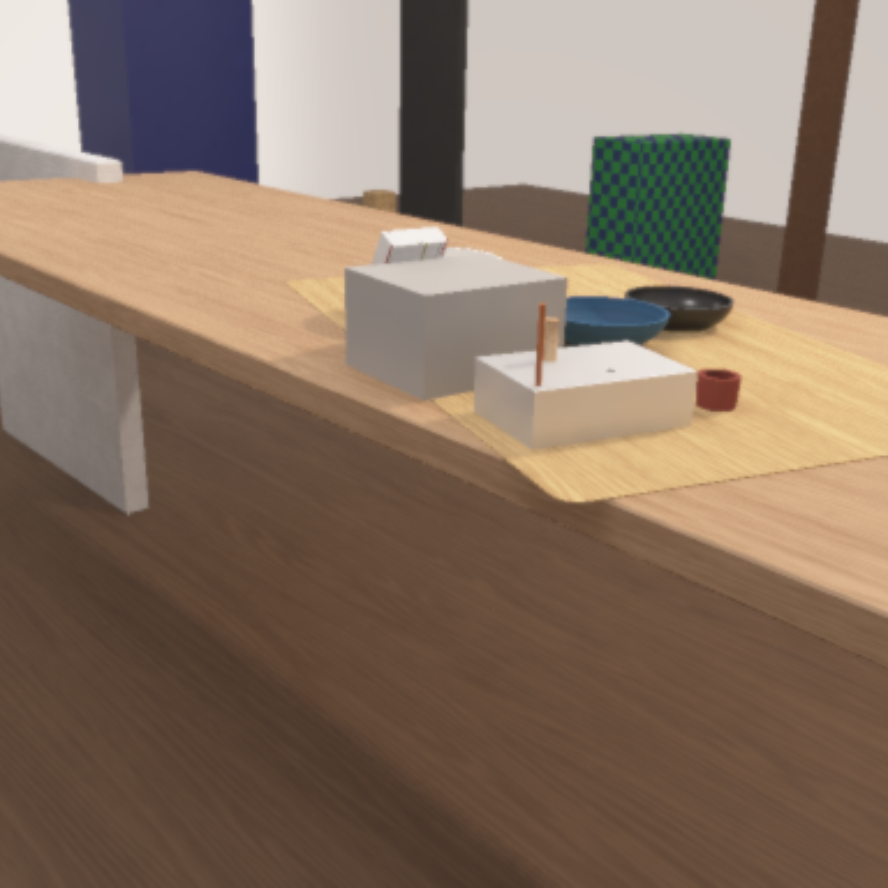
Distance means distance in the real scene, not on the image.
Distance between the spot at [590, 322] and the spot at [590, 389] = 295 mm
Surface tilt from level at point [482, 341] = 90 deg
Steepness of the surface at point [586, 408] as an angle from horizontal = 90 deg
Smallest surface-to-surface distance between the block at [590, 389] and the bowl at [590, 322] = 84 mm
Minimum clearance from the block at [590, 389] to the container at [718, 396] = 29 mm
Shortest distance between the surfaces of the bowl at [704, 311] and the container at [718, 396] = 182 mm
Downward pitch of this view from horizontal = 20 deg
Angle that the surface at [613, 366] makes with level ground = 0 deg
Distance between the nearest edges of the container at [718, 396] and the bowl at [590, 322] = 108 mm
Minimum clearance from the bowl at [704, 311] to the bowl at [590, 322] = 7 mm
